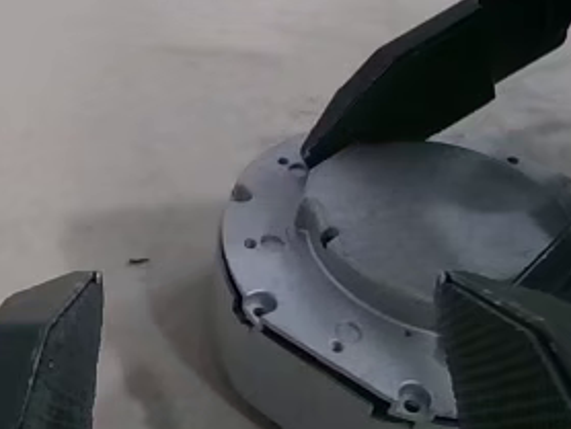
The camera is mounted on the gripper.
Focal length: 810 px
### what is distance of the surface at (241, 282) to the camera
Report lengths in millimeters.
Around 156 mm.

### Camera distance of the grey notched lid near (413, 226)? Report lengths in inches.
Its depth is about 6.5 in.

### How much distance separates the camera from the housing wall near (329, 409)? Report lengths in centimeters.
14.6 cm, roughly.

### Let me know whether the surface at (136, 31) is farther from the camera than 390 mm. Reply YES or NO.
NO

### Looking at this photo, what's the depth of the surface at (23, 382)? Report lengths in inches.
The surface at (23, 382) sits about 2.7 in away.

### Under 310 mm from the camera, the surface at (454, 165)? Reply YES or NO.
YES

